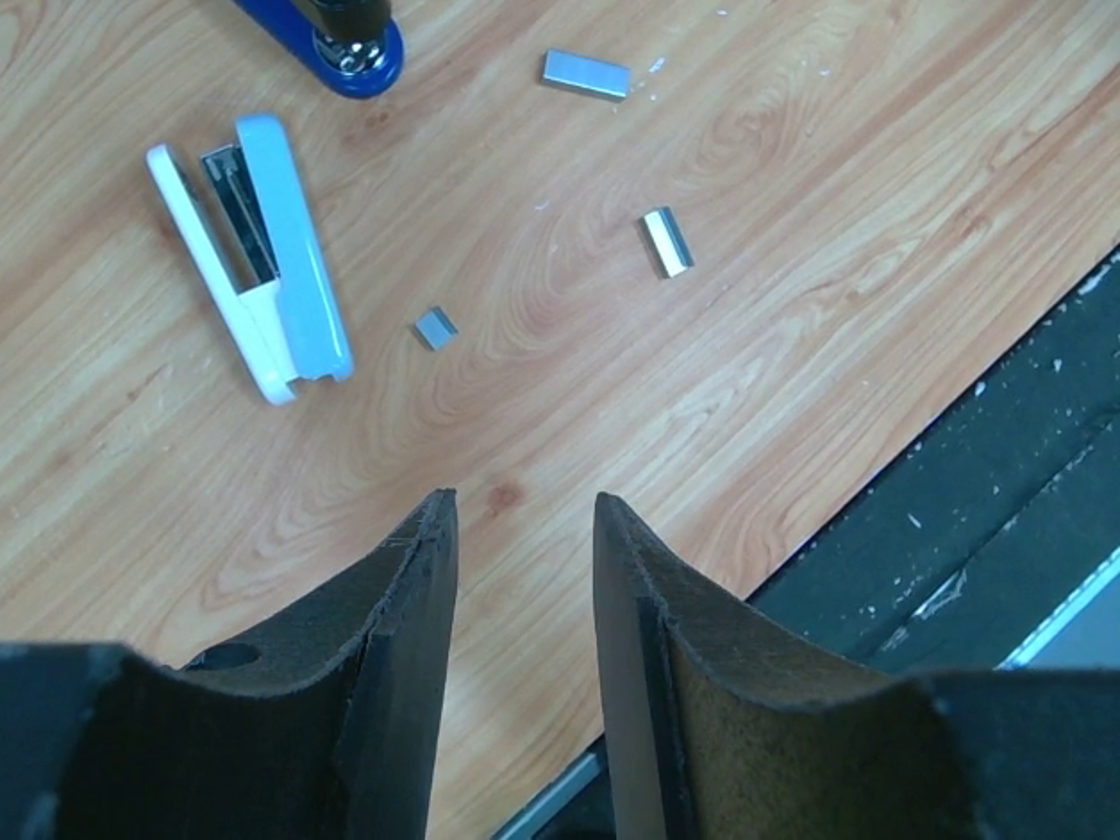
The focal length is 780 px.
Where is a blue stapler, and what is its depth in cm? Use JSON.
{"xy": [277, 302], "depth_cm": 29.1}
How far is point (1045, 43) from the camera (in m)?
0.362
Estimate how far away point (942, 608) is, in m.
0.375
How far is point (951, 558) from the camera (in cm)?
37.6
